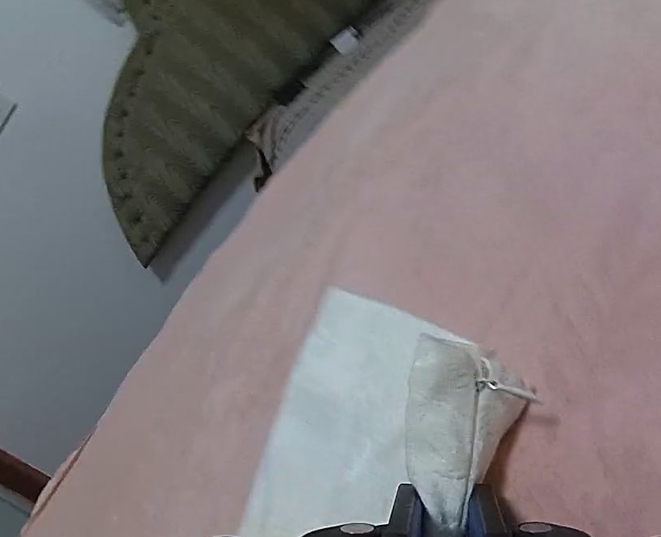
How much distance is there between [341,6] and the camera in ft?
3.765

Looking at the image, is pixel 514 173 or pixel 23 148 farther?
pixel 23 148

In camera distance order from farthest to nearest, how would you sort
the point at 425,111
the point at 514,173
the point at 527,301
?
the point at 425,111 > the point at 514,173 > the point at 527,301

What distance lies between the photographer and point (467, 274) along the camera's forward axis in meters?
0.257

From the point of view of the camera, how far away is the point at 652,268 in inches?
7.13

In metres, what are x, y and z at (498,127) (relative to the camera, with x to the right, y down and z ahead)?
(0.090, -0.080, 0.321)

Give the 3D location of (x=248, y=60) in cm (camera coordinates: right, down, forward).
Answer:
(-17.8, -42.5, 117.8)

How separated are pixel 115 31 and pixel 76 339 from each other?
2.367ft

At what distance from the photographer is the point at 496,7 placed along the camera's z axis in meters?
0.442

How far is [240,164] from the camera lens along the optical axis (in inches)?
50.92

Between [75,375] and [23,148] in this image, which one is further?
[75,375]

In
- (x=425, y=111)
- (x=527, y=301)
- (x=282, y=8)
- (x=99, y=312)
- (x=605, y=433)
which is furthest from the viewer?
(x=99, y=312)

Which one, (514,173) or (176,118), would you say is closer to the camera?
(514,173)

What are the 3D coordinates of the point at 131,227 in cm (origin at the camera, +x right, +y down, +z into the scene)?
(-44.5, -10.1, 129.3)

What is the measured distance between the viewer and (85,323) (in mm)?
1389

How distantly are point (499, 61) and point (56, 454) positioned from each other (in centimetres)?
155.5

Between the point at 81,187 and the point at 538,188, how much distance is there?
47.95 inches

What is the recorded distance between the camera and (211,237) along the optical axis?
1352 mm

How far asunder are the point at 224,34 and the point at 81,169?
1.398ft

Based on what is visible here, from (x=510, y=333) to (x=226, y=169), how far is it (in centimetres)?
114.7

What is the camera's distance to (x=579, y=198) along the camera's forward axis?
9.10 inches

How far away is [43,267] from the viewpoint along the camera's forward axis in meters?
1.322

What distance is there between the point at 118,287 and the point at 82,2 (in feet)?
2.149
